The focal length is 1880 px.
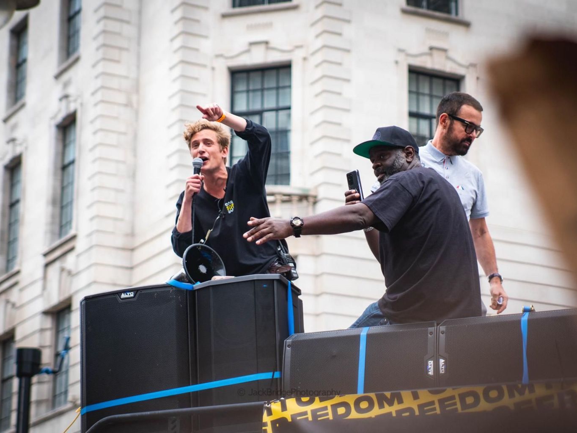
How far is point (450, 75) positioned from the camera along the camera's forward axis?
3559 cm

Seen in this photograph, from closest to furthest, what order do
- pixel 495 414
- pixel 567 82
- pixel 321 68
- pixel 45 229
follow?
pixel 567 82 < pixel 495 414 < pixel 321 68 < pixel 45 229

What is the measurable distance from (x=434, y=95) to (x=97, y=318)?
2699 cm

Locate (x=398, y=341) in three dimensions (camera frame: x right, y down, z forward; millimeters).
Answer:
(465, 528, 7954)

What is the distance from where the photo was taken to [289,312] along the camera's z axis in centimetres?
910

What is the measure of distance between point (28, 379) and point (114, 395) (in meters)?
8.54

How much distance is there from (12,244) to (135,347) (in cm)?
3555

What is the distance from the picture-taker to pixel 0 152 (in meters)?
44.9

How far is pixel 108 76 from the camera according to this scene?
38161 millimetres

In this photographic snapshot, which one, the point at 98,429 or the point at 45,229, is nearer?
the point at 98,429

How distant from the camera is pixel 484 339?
24.9ft

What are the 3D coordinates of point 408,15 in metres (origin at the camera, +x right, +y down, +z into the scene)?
(2.26, -3.81, 35.59)

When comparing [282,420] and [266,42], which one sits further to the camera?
[266,42]

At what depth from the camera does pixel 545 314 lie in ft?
24.4

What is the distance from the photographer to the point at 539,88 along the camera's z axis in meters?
2.42

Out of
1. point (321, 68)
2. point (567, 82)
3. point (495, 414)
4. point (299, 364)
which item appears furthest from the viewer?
point (321, 68)

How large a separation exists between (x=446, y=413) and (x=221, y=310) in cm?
193

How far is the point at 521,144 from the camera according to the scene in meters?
2.40

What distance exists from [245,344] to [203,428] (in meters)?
0.43

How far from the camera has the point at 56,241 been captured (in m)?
40.2

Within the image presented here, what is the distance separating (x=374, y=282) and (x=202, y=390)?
24642mm

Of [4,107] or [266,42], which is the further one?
[4,107]

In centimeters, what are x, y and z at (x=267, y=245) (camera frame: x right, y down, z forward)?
(-11, 15, 989)
